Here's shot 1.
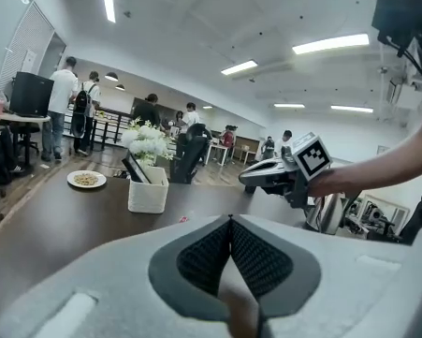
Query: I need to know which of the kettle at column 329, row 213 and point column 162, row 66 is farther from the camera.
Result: point column 162, row 66
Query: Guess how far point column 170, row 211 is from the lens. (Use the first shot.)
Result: 0.50 meters
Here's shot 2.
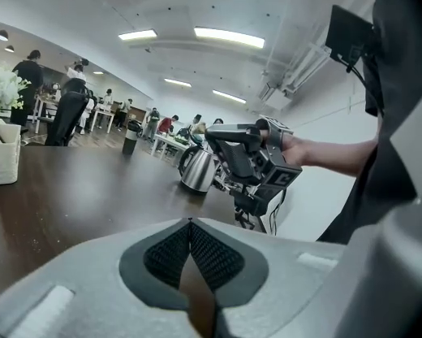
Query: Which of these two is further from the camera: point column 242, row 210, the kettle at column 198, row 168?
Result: point column 242, row 210
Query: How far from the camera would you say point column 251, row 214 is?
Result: 1.73 meters
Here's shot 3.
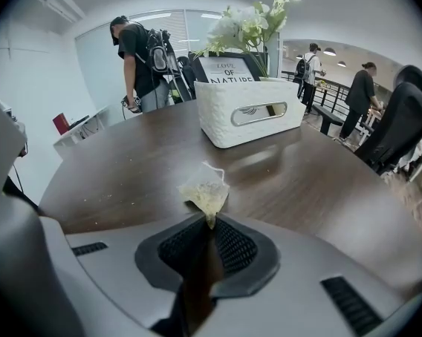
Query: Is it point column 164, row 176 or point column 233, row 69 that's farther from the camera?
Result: point column 233, row 69
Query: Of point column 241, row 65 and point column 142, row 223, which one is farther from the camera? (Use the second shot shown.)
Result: point column 241, row 65
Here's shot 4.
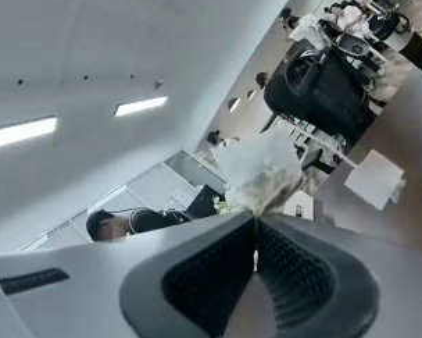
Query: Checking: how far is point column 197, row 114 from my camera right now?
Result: 4.84 meters
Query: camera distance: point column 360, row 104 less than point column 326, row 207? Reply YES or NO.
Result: NO
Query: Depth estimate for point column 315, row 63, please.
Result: 0.82 meters
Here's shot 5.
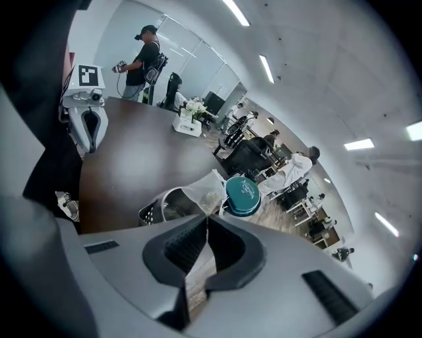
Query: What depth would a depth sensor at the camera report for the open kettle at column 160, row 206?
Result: 0.15 meters
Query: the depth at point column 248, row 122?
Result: 3.44 meters
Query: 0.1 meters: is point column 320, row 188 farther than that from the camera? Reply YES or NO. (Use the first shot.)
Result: YES
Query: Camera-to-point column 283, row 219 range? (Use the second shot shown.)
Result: 1.87 meters
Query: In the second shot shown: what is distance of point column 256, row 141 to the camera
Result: 0.24 meters
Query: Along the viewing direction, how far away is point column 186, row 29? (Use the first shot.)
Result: 2.59 meters
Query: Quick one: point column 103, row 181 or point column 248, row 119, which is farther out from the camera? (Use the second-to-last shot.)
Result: point column 248, row 119
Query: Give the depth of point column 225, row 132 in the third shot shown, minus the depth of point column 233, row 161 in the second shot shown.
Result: -0.07 meters
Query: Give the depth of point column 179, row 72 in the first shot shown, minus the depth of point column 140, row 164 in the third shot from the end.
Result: 3.59 meters
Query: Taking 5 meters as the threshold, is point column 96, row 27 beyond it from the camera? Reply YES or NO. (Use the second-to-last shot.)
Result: NO
